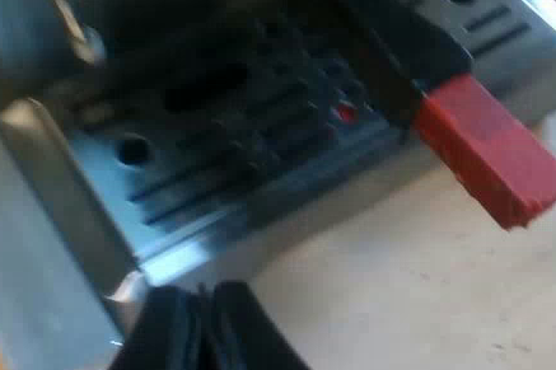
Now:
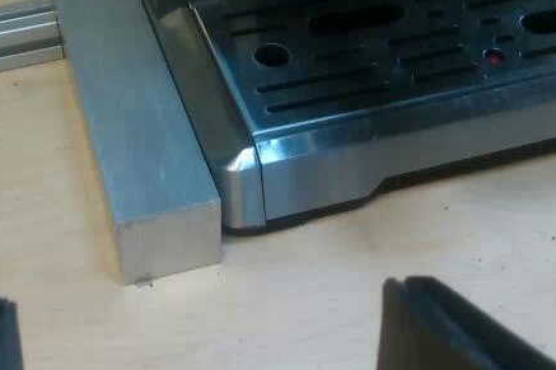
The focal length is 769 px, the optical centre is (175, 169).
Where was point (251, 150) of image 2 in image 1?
[138, 274]
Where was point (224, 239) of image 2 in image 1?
hidden
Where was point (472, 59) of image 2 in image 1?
[326, 120]
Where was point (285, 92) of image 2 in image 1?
[157, 196]
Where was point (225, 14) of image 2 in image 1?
[74, 105]
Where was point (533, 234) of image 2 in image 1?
[401, 272]
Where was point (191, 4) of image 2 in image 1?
[35, 98]
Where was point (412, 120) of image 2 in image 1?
[284, 202]
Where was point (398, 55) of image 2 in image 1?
[257, 127]
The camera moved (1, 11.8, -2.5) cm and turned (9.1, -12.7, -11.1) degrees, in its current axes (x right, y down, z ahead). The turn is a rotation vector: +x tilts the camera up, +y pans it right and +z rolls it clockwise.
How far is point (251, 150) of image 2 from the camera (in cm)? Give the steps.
Same point in image 1: (138, 274)
Lens distortion: small
With the camera's turn undone = (138, 274) rotated by (-9.1, 12.7, 11.1) degrees = (278, 411)
Parallax in y = 411 - 150 = 261 px
Pixels from centre = 411 - 169 = 242 px
Depth = (focal length * move down - pixels from centre * move ahead) / parallax = (769 * 11.8 - 242 * (-2.5)) / 261 = (9074.2 - (-605)) / 261 = 9679.2 / 261 = 37.1 cm
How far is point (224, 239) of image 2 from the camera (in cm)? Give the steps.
Same point in image 1: hidden, so can't triangulate
Estimated depth: about 40.2 cm
